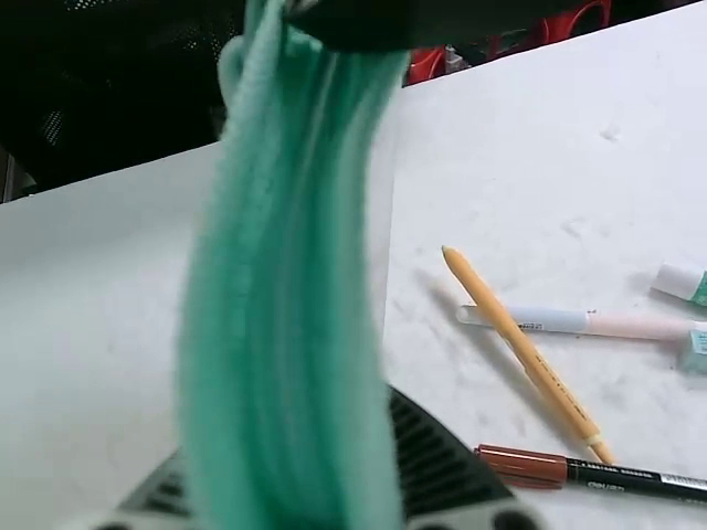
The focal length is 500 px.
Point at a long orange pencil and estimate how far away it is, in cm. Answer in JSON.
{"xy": [538, 370], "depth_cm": 25.7}
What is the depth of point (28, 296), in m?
0.333
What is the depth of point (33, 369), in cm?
29.3
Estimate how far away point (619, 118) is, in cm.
42.7
